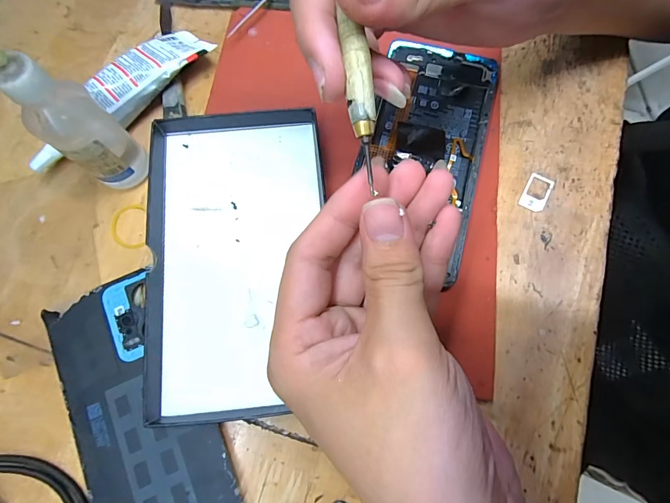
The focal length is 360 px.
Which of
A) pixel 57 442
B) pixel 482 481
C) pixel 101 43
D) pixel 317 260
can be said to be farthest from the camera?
pixel 101 43

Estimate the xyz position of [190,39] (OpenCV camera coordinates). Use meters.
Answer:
(-0.105, -0.155, 0.261)

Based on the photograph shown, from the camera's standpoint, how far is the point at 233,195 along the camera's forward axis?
0.225 meters

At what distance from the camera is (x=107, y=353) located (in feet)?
0.668

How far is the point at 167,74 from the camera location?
9.30 inches

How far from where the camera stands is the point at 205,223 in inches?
8.70

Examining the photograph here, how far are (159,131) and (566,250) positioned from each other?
26.6 cm

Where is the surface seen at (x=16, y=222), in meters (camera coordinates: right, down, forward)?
(-0.208, -0.019, 0.234)

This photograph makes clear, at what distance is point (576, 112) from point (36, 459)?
0.397m

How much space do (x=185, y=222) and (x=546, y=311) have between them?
8.90 inches

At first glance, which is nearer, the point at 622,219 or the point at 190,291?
the point at 190,291

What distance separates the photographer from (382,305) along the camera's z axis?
0.411 feet

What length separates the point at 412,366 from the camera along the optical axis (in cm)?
11.0

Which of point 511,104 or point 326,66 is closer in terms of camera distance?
point 326,66

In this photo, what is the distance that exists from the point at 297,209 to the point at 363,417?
0.134 m

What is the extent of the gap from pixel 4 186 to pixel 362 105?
10.16 inches

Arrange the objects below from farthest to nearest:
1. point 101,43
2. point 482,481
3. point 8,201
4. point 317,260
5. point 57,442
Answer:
point 101,43, point 8,201, point 57,442, point 317,260, point 482,481

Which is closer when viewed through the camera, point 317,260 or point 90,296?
point 317,260

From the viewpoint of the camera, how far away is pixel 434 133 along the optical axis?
0.740 feet

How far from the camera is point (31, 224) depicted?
233 mm

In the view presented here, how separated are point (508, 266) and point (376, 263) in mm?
127

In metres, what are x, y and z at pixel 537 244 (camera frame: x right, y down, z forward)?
(0.128, -0.004, 0.226)

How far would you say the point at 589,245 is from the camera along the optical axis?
0.737 ft
